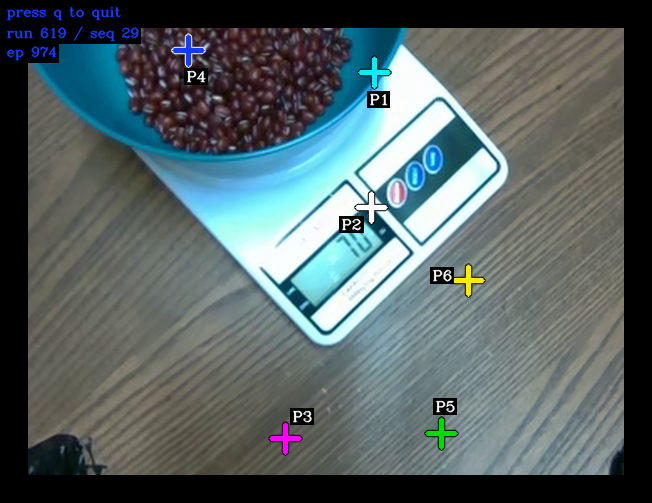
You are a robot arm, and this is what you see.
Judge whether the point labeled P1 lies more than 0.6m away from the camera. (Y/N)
N
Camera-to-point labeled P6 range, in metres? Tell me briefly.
That's 0.316m.
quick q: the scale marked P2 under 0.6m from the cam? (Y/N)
Y
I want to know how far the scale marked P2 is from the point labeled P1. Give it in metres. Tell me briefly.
That's roughly 0.077m.
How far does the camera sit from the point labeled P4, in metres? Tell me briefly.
Estimated at 0.282m.
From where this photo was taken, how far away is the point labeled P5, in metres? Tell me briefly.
Somewhere near 0.302m.
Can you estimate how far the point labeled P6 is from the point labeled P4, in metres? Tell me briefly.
About 0.196m, straight-line.
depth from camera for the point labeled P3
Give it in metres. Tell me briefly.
Its depth is about 0.300m.
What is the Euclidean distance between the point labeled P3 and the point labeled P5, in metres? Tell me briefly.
Somewhere around 0.088m.
